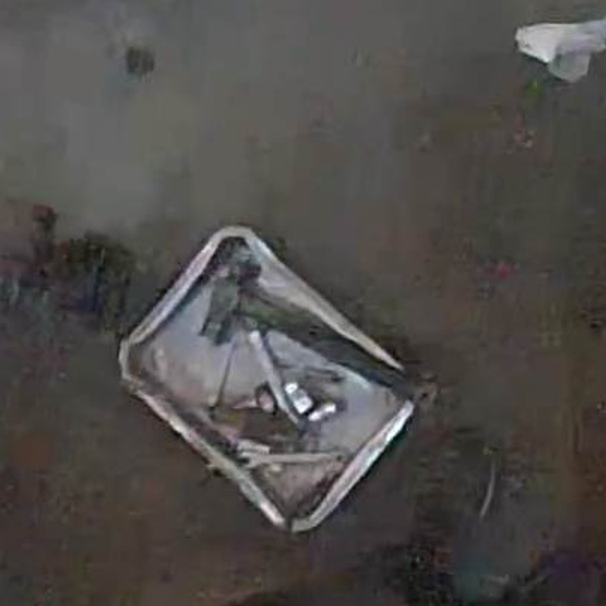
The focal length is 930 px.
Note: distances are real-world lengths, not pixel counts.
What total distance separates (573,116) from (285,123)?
0.38m

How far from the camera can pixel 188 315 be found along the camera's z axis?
1.24 meters

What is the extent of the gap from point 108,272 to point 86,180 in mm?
133

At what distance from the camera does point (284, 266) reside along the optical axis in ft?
4.03

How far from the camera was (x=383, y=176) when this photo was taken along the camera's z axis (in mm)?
1230

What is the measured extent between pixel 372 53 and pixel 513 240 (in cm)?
31.8

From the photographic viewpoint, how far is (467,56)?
1.21m

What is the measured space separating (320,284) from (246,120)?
0.24 meters

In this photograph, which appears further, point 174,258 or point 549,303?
point 174,258

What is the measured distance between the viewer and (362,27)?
1237mm

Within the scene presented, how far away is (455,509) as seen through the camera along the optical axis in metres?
1.13

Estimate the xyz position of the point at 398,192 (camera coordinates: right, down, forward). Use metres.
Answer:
(0.126, -0.146, 1.224)

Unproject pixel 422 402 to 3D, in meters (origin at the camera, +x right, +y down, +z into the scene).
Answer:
(0.151, 0.126, 1.164)

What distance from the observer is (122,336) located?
1.25 metres

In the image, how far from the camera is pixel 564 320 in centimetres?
111.0

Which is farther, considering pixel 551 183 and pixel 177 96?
pixel 177 96

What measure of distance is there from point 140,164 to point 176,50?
0.16 m

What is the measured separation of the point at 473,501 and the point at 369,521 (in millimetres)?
132

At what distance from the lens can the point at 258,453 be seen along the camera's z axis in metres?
1.22

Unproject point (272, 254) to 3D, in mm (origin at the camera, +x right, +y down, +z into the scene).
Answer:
(-39, -64, 1232)
